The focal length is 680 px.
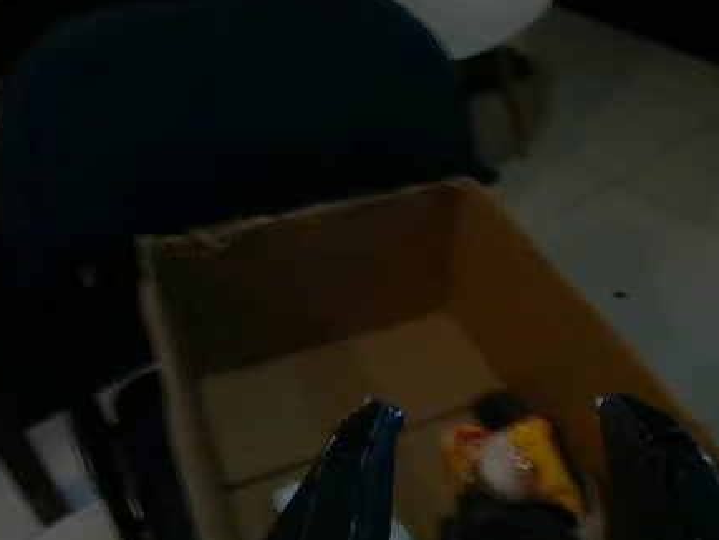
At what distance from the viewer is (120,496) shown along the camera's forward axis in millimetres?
577

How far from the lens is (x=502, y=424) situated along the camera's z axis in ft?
1.883

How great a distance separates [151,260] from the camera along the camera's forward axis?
0.543 metres

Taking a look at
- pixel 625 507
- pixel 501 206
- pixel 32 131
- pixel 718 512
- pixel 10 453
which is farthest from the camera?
pixel 10 453

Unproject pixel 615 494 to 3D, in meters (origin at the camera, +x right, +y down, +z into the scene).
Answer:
(0.039, 0.034, 0.099)

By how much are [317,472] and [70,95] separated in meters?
0.492

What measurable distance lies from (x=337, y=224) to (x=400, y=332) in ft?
0.499

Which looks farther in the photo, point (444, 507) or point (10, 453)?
point (10, 453)

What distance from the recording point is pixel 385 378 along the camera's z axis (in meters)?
0.649

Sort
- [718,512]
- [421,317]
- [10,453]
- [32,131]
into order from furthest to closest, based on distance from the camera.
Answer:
[10,453] > [421,317] > [32,131] > [718,512]

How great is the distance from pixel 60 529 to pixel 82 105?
2.260 ft

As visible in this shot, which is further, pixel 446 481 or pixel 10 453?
pixel 10 453

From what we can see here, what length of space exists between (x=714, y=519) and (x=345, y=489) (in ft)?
0.141

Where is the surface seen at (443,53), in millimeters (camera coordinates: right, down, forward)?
(77, -195, 623)

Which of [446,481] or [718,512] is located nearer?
[718,512]

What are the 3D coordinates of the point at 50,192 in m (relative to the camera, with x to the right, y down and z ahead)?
(-0.219, -0.054, 0.516)

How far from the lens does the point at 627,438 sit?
0.094 metres

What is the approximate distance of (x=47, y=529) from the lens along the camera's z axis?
967 millimetres

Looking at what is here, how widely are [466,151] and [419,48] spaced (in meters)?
0.101

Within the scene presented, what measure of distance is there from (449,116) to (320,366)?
0.266 meters

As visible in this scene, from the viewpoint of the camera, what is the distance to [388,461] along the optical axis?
0.095 m

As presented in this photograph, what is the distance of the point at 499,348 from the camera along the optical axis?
24.69 inches

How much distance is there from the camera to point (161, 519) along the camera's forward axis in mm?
548
